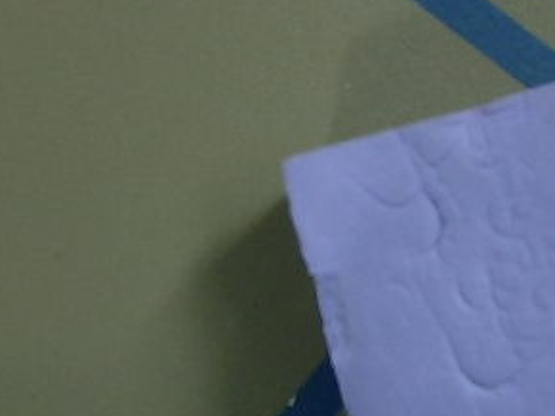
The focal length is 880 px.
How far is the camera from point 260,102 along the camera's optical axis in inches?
7.80

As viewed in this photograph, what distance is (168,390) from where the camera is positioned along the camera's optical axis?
0.666ft

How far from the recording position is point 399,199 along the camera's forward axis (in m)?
0.138

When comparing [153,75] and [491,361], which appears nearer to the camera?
[491,361]

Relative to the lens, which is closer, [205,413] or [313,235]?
[313,235]

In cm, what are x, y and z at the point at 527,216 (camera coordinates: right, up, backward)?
(3.9, -0.1, -13.4)

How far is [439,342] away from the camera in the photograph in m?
0.137

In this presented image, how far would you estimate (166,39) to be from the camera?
0.659 feet

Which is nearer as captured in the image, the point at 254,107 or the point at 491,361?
the point at 491,361

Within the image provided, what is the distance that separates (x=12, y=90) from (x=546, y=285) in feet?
0.429

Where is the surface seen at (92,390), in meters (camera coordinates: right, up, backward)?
(-0.041, -0.041, -0.206)

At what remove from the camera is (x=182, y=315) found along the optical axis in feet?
0.663

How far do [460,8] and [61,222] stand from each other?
10.2 cm

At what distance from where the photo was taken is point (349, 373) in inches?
5.48

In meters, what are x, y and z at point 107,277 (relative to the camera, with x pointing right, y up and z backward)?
(-0.038, -0.016, -0.204)

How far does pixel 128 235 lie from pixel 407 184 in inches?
3.38

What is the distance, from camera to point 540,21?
188 mm

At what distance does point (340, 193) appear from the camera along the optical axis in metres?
0.139

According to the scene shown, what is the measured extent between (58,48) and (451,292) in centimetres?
11.4

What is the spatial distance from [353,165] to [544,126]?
0.030 metres

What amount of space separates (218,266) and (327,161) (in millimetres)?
68
